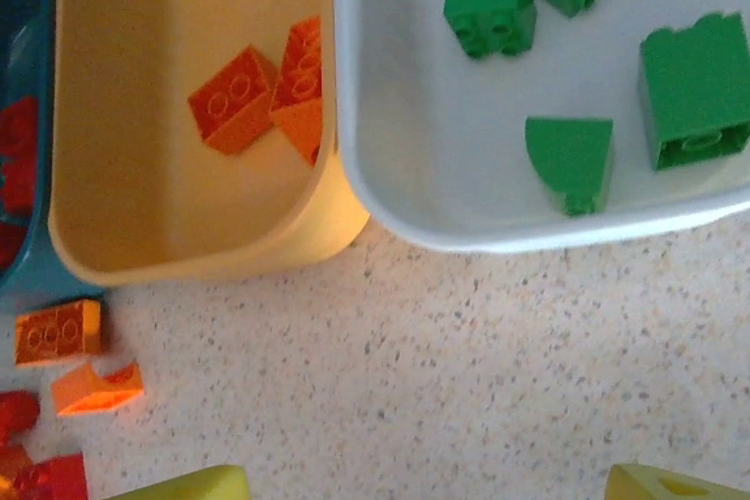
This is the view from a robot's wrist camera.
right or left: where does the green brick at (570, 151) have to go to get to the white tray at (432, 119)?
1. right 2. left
2
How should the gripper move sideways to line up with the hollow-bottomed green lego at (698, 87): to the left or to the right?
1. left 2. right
2
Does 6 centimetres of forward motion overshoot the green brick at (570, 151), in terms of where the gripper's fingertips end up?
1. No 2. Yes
1
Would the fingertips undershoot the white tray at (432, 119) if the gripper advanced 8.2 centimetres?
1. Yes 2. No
1
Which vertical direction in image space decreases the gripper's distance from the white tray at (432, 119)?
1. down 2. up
2
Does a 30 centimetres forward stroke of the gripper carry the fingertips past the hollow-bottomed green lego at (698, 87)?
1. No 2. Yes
2
